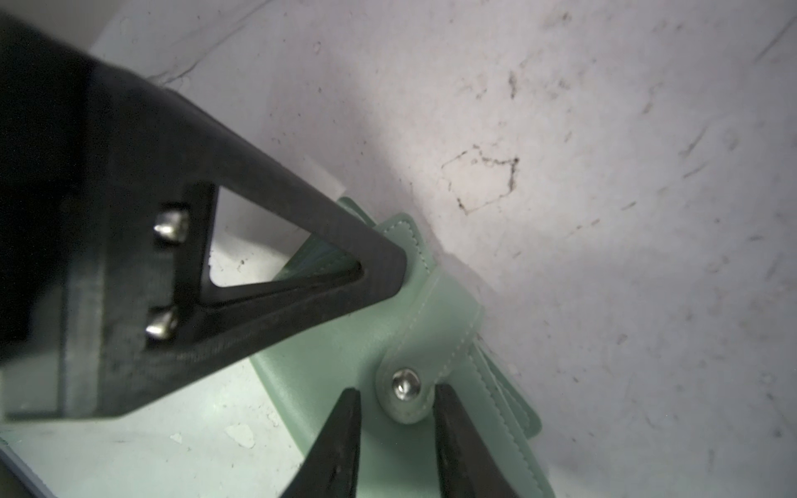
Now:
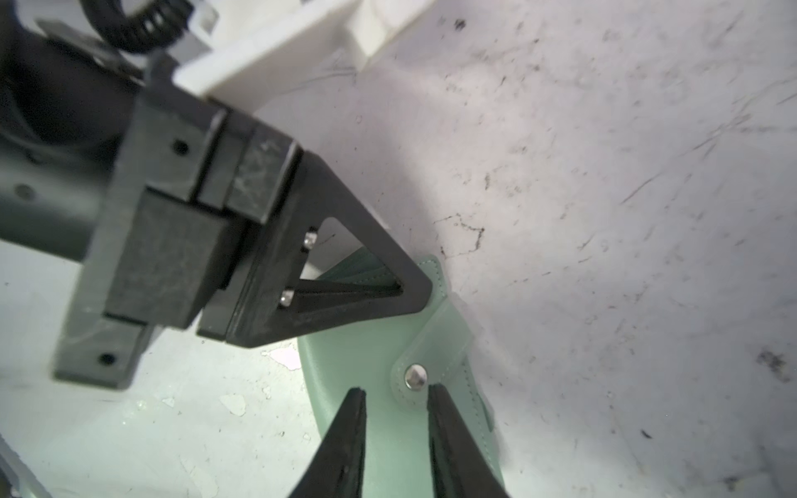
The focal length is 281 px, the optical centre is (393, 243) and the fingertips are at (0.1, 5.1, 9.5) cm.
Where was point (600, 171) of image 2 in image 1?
[708, 15]
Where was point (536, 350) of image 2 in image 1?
[627, 325]
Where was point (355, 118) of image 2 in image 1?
[312, 48]
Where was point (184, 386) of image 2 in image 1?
[187, 419]
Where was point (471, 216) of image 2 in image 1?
[496, 144]
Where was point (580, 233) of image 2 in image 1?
[682, 128]
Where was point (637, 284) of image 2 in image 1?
out of view
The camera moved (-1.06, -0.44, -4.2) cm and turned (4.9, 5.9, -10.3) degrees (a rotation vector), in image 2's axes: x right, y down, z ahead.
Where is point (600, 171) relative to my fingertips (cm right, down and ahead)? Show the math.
In image 1: (708, 15)
Lens distortion: small
Without the rotation = (708, 15) rotated by (-4.9, -5.9, 10.3) degrees = (663, 120)
Shift in x = 663 - 600 = 63 px
Pixels from centre = 663 - 393 = 270 px
Depth = (focal length * move right - pixels from centre * move ahead) / shift = (281 * (-1.06) - 270 * (-4.2)) / 63 = (-297.86 - (-1134)) / 63 = 836.14 / 63 = 13.3 cm
Right of the camera ≈ 9.9 cm
Down from the camera ≈ -3.2 cm
Offset = (right, down, depth) - fingertips = (9.9, -3.2, 13.3) - (0.1, 5.1, 9.5) = (9.8, -8.3, 3.8) cm
Would the fingertips close on that exact spot? no
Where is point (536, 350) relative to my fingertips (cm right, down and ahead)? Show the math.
In image 1: (627, 325)
Lens distortion: small
Without the rotation = (627, 325) rotated by (-4.9, -5.9, 10.3) degrees = (569, 382)
Shift in x = 569 - 536 = 33 px
Pixels from centre = 569 - 393 = 176 px
Depth = (focal length * move right - pixels from centre * move ahead) / shift = (281 * (-1.06) - 176 * (-4.2)) / 33 = (-297.86 - (-739.2)) / 33 = 441.34 / 33 = 13.4 cm
Right of the camera ≈ 6.9 cm
Down from the camera ≈ 4.8 cm
Offset = (right, down, depth) - fingertips = (6.9, 4.8, 13.4) - (0.1, 5.1, 9.5) = (6.8, -0.3, 3.9) cm
Would the fingertips close on that exact spot? no
